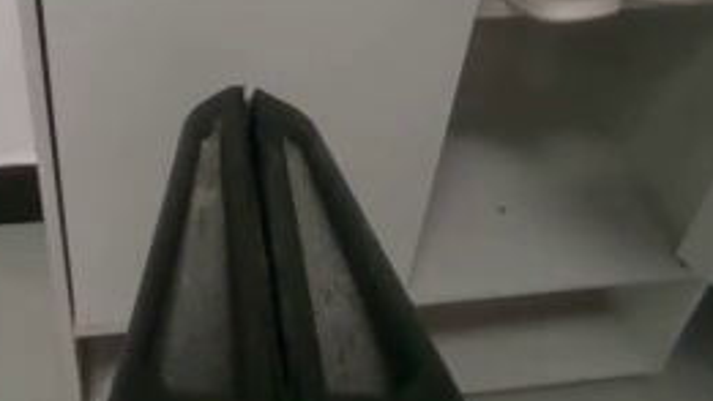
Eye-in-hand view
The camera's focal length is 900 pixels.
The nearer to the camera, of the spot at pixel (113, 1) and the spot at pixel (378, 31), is the spot at pixel (113, 1).
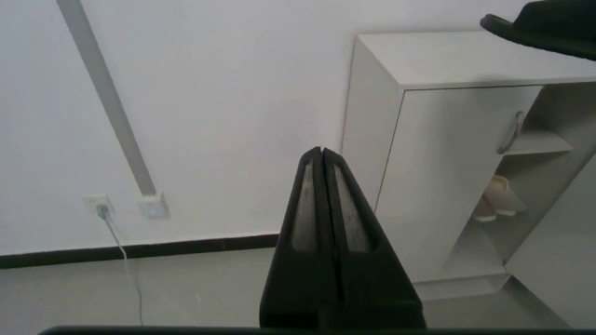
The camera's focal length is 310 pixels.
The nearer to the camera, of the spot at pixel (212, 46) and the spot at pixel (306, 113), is the spot at pixel (212, 46).
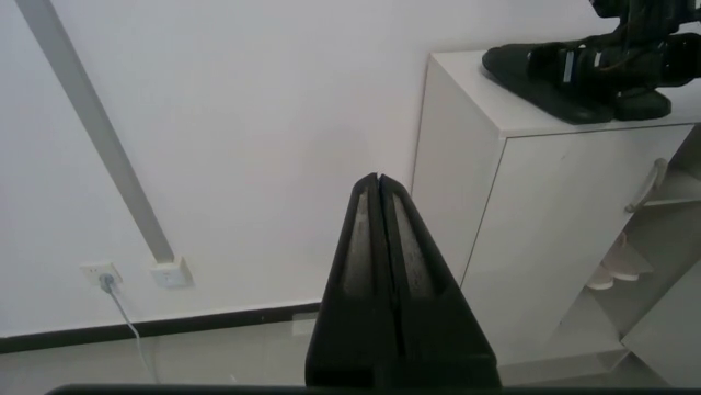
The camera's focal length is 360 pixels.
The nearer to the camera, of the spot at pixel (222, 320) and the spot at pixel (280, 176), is the spot at pixel (280, 176).
